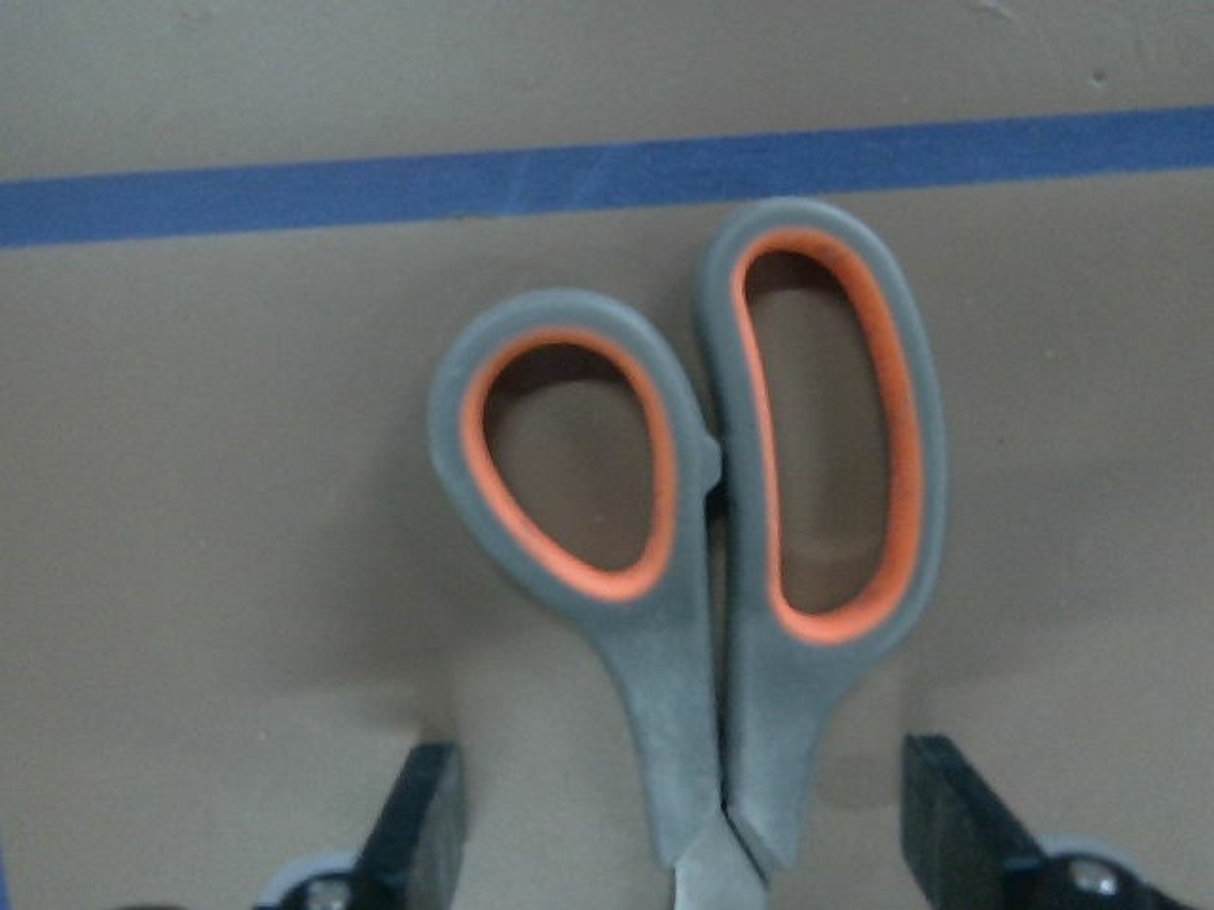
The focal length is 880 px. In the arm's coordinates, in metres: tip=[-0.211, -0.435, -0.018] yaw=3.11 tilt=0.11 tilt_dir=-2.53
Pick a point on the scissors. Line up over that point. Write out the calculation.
Scissors: at (727, 791)
Going straight down, the gripper lands at: (677, 775)
Error right in the image ≈ 0.007 m
Error up in the image ≈ 0.002 m
Image right, in the arm's axes = (cos(yaw), sin(yaw)) = (cos(3.11), sin(3.11)) = (-1.000, 0.032)
Image up, in the arm's axes = (-sin(yaw), cos(yaw)) = (-0.032, -1.000)
Move = error right × image right + error up × image up = 0.007 × (-1.000, 0.032) + 0.002 × (-0.032, -1.000) = (-0.007, -0.002) m
Goal = tip + move = (-0.211, -0.435) + (-0.007, -0.002) = (-0.218, -0.437) m
Distance to move = √((-0.007)² + (-0.002)²) = 0.007 m
Already lined up (within 0.02 m)? 0.007 < 0.02, so yes
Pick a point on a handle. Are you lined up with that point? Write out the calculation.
Handle: at (793, 662)
Going straight down, the gripper lands at: (677, 775)
Error right in the image ≈ 0.017 m
Error up in the image ≈ 0.025 m
Image right, in the arm's axes = (cos(yaw), sin(yaw)) = (cos(3.11), sin(3.11)) = (-1.000, 0.032)
Image up, in the arm's axes = (-sin(yaw), cos(yaw)) = (-0.032, -1.000)
Move = error right × image right + error up × image up = 0.017 × (-1.000, 0.032) + 0.025 × (-0.032, -1.000) = (-0.018, -0.024) m
Goal = tip + move = (-0.211, -0.435) + (-0.018, -0.024) = (-0.229, -0.459) m
Distance to move = √((-0.018)² + (-0.024)²) = 0.030 m
Lined up (within 0.02 m)? 0.030 ≥ 0.02, so no
